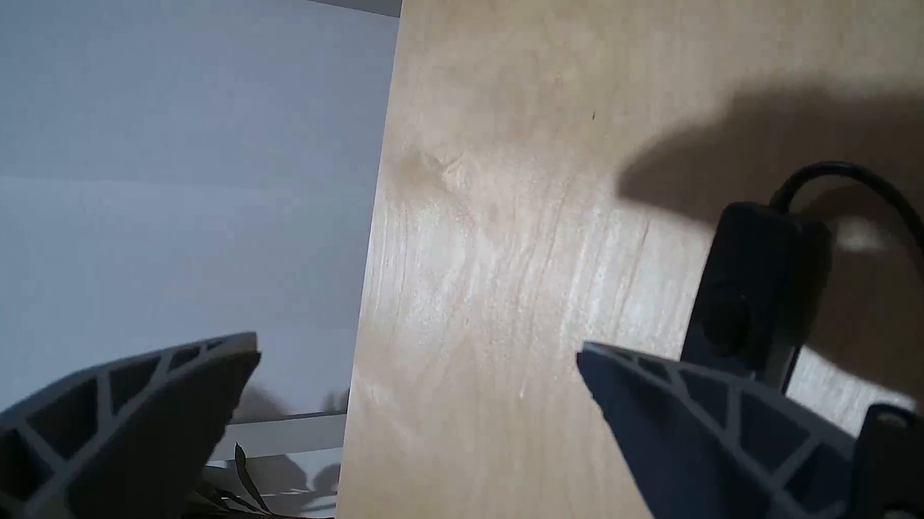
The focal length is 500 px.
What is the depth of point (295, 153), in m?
1.330
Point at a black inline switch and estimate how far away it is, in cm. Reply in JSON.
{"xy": [768, 260], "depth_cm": 10.8}
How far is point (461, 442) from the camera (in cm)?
26.8
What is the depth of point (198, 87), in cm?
120.3
